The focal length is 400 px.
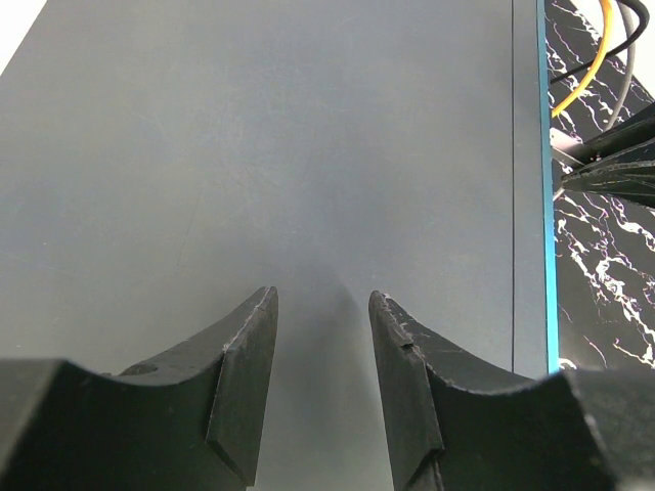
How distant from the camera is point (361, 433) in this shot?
15.8cm

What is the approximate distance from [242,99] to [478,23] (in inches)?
6.05

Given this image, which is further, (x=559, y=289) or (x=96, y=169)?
(x=559, y=289)

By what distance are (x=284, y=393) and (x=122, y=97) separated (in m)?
0.165

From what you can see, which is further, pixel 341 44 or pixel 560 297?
pixel 560 297

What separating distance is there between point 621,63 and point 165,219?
0.768m

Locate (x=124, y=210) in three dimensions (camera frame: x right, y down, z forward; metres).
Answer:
(-0.092, -0.018, 0.179)

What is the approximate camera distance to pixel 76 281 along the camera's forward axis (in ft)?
0.541

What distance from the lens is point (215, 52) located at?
0.218 metres

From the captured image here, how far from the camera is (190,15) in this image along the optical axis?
22.5 cm

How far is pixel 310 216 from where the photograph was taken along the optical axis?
7.40 inches

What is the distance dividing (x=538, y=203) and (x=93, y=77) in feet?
0.769

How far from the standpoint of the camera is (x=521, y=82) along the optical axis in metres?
0.227

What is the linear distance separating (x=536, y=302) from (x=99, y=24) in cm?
26.5

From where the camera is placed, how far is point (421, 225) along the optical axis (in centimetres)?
19.2

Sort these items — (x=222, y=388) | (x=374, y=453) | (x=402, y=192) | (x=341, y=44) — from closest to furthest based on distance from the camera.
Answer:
(x=222, y=388)
(x=374, y=453)
(x=402, y=192)
(x=341, y=44)

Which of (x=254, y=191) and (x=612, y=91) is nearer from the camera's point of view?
(x=254, y=191)

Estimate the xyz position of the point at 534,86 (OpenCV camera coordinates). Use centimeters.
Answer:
(11.8, -9.4, 22.7)

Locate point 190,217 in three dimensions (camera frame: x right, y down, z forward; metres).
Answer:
(-0.063, -0.015, 0.182)

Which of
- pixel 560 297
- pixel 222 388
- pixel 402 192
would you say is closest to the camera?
pixel 222 388

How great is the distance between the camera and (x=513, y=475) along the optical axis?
4.2 cm

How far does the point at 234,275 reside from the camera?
17.5 cm

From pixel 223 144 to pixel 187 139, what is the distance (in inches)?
0.69
